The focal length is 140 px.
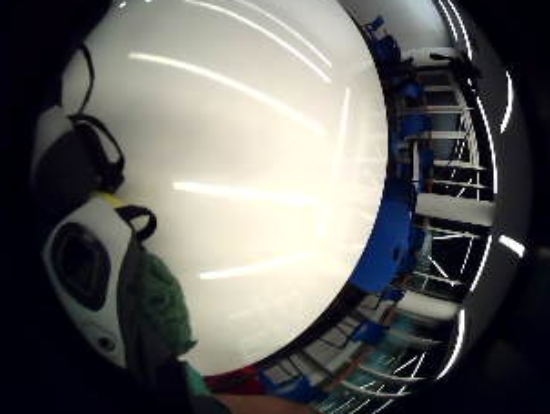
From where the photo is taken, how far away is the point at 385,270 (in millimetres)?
473

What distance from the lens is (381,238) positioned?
512 millimetres

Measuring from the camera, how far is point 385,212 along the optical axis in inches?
21.17

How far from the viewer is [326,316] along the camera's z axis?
2.093m
